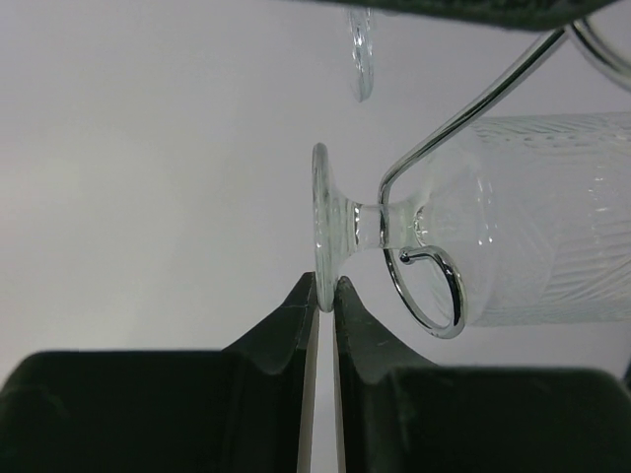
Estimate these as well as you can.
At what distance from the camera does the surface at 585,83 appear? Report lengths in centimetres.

In camera coordinates, the surface at 585,83 has a depth of 37.3 centimetres.

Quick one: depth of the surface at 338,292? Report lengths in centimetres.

The depth at the surface at 338,292 is 12.2 centimetres.

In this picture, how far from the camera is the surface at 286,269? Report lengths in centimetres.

The estimated depth of the surface at 286,269 from the camera is 44.7 centimetres.

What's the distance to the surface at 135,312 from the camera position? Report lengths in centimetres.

From where the picture was taken, the surface at 135,312 is about 46.7 centimetres away.

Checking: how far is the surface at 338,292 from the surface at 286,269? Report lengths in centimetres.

The estimated distance from the surface at 286,269 to the surface at 338,292 is 32.8 centimetres.

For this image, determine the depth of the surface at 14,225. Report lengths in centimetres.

The camera's distance to the surface at 14,225 comes out to 43.4 centimetres.

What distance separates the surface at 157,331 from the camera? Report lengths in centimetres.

The surface at 157,331 is at a depth of 47.6 centimetres.

